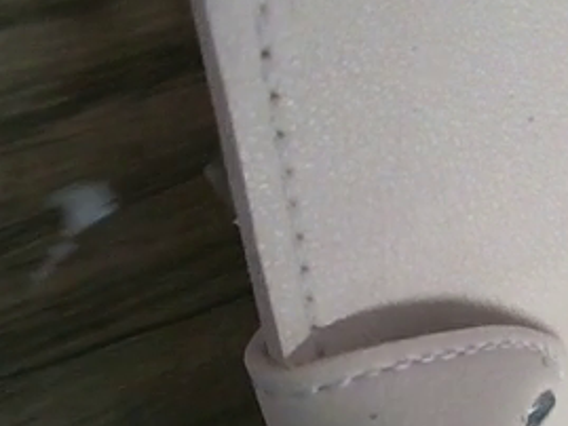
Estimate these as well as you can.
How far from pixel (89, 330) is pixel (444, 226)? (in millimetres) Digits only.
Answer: 43
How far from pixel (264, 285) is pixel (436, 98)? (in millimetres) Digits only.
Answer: 21
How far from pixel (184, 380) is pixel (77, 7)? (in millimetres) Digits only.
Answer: 45
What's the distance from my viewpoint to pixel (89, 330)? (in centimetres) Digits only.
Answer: 9.4
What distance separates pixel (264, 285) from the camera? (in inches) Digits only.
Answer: 2.6
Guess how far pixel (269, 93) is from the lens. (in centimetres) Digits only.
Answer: 6.2
